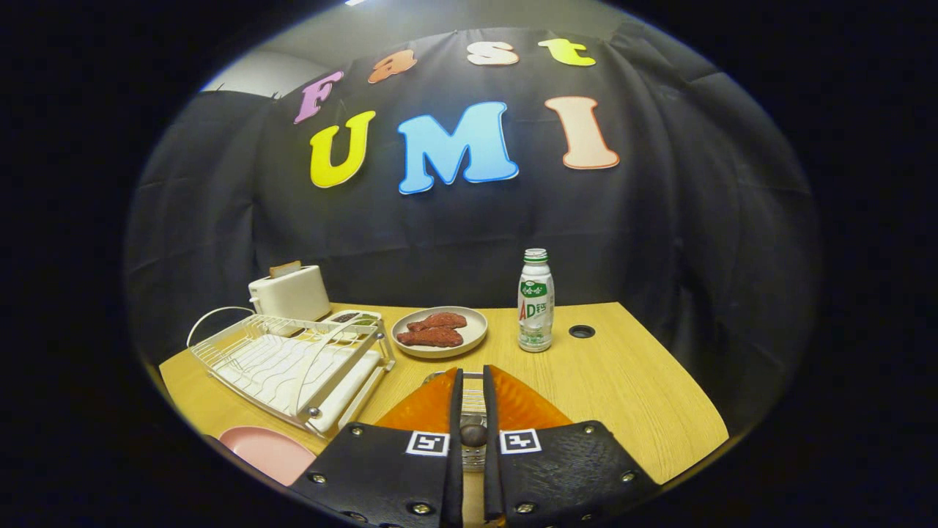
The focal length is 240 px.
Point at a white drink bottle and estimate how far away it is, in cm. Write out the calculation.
Pixel: (536, 301)
Endpoints: (517, 300), (554, 300)
Apparent size = 554 − 517 = 37 px
Actual size ≈ 5.7 cm
Distance = focal length × actual size ÷ apparent size = 240 × 5.7 ÷ 37 = 37.0 cm
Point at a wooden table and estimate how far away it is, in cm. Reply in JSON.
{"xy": [630, 396], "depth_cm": 22.0}
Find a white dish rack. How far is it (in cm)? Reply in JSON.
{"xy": [293, 359], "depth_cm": 32.2}
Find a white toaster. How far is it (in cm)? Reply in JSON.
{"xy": [289, 292], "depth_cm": 45.3}
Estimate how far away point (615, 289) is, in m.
0.567
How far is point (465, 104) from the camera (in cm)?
52.4
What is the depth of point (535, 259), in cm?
34.8
